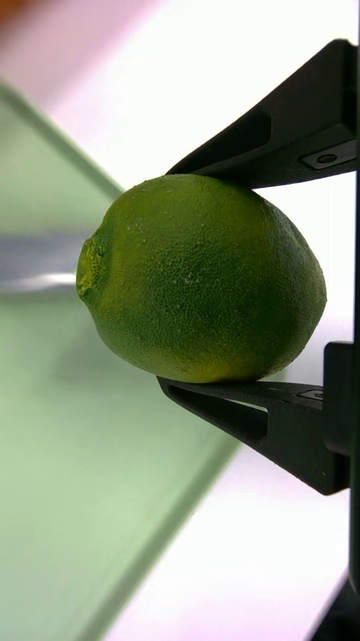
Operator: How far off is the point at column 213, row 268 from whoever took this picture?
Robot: ~3.2 inches
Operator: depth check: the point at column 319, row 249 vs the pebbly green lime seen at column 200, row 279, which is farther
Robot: the point at column 319, row 249
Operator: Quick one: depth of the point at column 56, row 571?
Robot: ~7.5 inches
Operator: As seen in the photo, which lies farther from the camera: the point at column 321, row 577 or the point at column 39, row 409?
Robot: the point at column 321, row 577
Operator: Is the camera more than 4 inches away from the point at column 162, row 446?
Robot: yes
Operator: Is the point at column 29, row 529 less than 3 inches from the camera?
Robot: no
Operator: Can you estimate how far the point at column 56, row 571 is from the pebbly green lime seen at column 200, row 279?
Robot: ~8.3 inches
